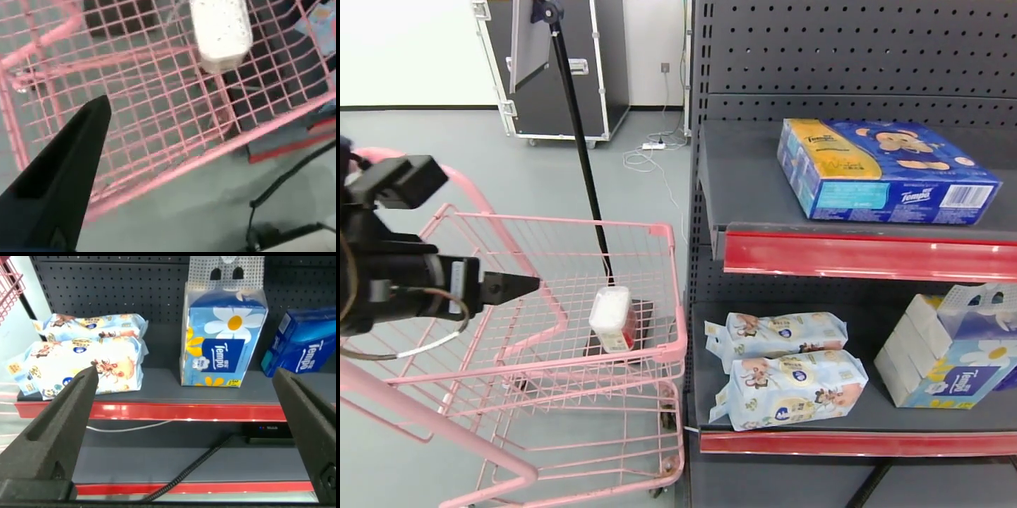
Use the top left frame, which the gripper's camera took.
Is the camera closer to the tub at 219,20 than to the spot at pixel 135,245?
yep
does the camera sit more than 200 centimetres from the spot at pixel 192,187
nope
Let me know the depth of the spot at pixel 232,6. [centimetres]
It's roughly 33 centimetres from the lens.
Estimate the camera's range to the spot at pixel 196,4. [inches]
13 inches.
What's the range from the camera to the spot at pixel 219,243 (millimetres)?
About 971 millimetres from the camera.
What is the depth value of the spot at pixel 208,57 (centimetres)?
The camera is 33 centimetres from the spot at pixel 208,57.
